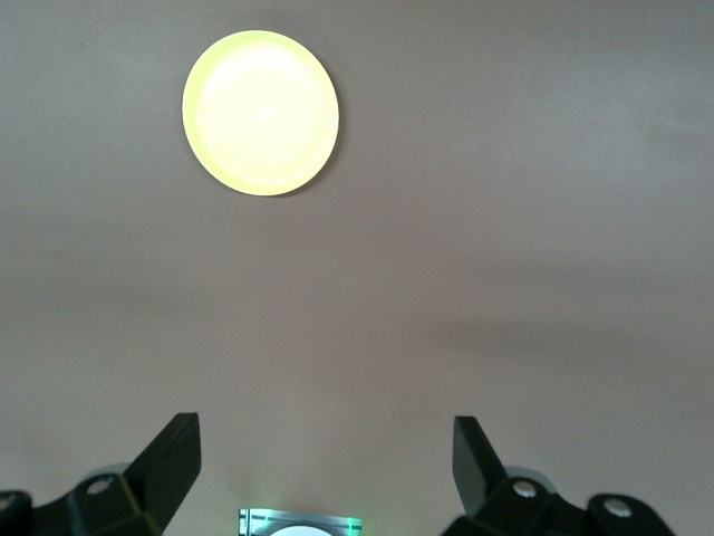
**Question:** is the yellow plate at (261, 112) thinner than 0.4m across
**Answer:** yes

